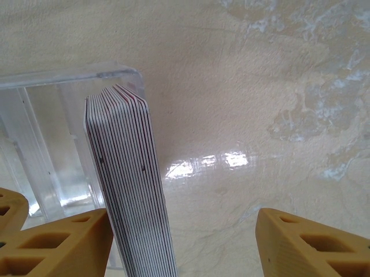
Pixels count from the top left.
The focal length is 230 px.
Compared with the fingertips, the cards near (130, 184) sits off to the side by 1.9 centimeters left.
